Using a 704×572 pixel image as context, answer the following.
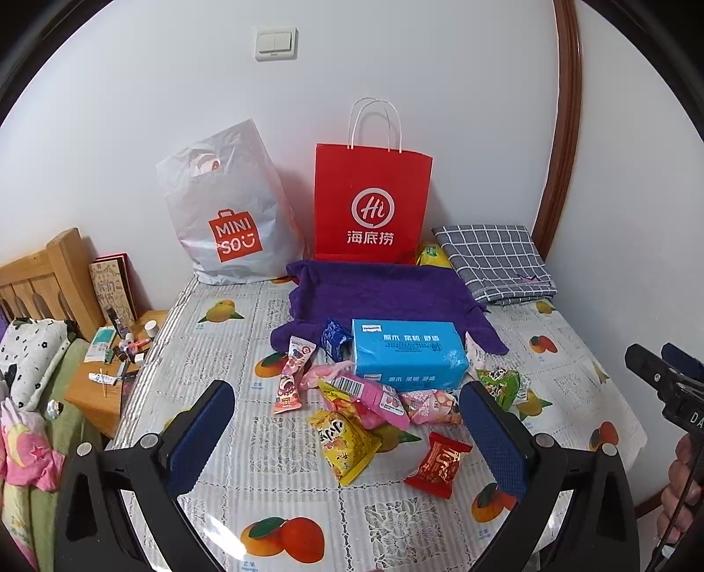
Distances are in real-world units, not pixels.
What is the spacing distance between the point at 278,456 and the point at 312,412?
74 millimetres

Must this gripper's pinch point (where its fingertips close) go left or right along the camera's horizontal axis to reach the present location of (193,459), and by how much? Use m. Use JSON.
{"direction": "left", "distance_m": 0.049}

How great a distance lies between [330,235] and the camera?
0.533m

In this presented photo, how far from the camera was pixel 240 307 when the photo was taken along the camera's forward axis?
1.551 ft

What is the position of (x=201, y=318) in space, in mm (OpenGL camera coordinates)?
(-265, -23, -439)

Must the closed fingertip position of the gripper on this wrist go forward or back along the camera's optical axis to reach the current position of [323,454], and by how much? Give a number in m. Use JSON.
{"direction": "forward", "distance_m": 0.140}

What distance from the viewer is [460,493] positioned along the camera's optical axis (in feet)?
0.764

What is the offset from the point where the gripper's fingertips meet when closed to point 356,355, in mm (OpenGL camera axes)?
(11, -26, -200)

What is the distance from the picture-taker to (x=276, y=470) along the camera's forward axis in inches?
9.83

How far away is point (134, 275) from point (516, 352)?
1.004 m

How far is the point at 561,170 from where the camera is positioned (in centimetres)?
53.7

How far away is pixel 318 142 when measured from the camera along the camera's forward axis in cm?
51.6

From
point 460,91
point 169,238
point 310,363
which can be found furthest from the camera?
point 169,238

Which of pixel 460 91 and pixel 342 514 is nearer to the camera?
pixel 342 514

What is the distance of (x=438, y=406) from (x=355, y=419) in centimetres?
9.7

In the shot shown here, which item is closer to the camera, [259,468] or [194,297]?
[259,468]

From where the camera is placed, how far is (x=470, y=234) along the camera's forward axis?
2.050 ft

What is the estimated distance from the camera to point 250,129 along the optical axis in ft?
1.167

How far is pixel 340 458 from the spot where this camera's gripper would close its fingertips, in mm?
165

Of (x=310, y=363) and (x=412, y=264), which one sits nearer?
(x=310, y=363)

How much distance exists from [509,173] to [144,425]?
952 mm

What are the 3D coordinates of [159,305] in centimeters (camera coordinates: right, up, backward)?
(-59.7, 0.2, -71.0)

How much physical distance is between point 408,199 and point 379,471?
0.468 meters

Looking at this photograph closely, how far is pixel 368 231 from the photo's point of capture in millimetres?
534

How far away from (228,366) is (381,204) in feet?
1.304

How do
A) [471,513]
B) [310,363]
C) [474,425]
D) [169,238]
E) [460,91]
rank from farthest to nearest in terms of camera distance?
[169,238] > [460,91] > [310,363] > [471,513] > [474,425]

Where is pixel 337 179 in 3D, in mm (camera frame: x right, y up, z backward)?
(-20, 234, -462)
